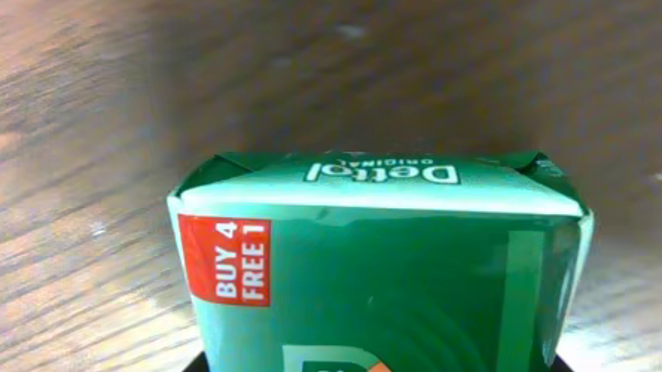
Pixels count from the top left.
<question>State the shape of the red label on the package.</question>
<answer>Roughly rectangular</answer>
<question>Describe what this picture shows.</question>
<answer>A green Dettol Original package with a red "BUY 4 FREE 1" label is seen up close against a blurry brown, wood-like surface.</answer>
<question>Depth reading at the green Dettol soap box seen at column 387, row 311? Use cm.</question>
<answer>Maybe 6.1 centimetres.</answer>
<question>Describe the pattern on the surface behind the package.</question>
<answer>It has blurry, streaky lines like wood grain in brown tones.</answer>
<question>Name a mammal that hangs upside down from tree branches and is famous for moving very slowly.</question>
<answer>The sloth is a slow-moving mammal that hangs upside down from branches.</answer>
